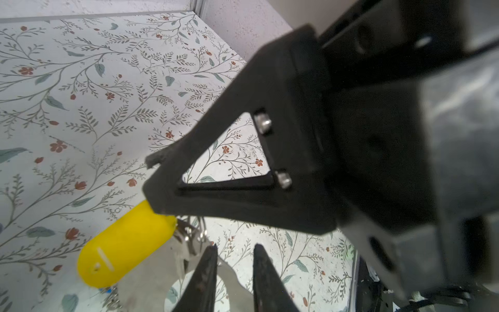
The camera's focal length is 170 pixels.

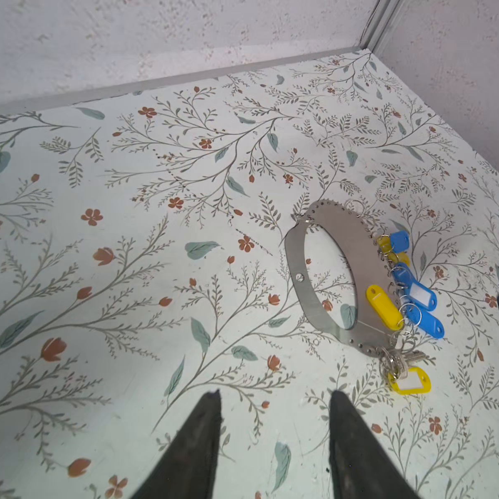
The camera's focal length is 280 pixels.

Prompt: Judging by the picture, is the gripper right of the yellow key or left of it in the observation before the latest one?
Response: Right

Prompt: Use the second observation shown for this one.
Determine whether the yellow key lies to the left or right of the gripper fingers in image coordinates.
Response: Right

